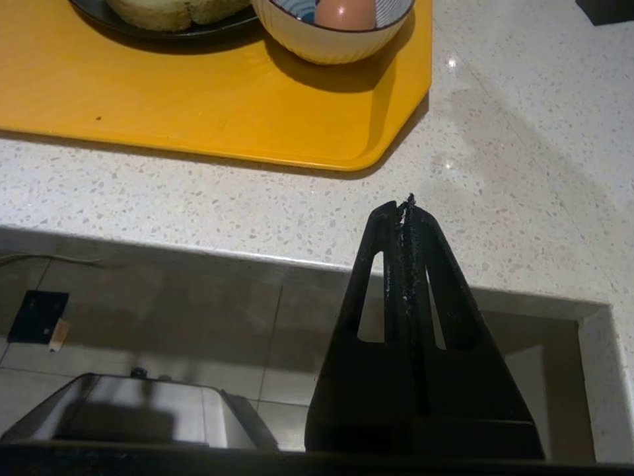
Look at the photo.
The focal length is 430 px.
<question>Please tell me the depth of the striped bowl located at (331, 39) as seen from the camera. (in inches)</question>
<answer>10.6</answer>
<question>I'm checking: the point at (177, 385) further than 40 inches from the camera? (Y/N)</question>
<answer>N</answer>
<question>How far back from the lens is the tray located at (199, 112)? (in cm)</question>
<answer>30.1</answer>
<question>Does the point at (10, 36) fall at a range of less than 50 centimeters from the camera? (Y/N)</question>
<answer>Y</answer>
